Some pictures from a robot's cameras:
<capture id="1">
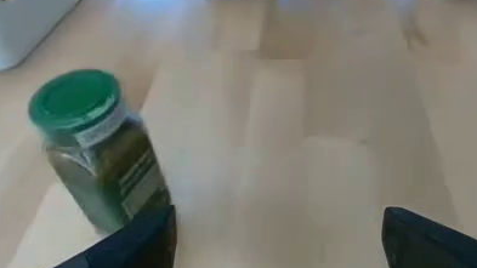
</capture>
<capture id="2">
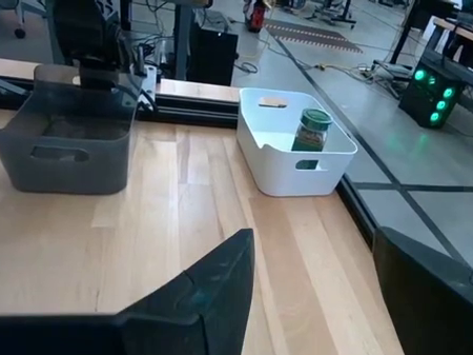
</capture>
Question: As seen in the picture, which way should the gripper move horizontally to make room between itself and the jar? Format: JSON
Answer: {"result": "left"}

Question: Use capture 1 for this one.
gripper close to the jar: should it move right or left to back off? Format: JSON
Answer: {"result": "right"}

